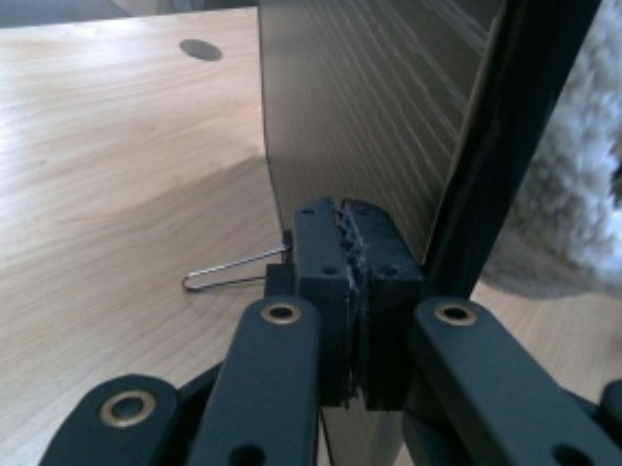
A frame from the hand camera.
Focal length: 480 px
- viewer distance to the dark board at [374, 91]: 12.3 centimeters
- lens-to-wooden table at [23, 209] distance: 29.4 centimeters
- sensor-to-point [601, 231] distance: 11.0 centimeters
- far object point [203, 161] vs point [368, 130]: point [203, 161]
- distance camera to point [143, 335]: 26.3 centimeters
- point [374, 196] camera range: 13.5 centimeters
- closest between point [3, 434] and point [73, 209]: point [3, 434]
- Euclidean point [601, 231]–the dark board at [374, 91]: 6.2 centimeters
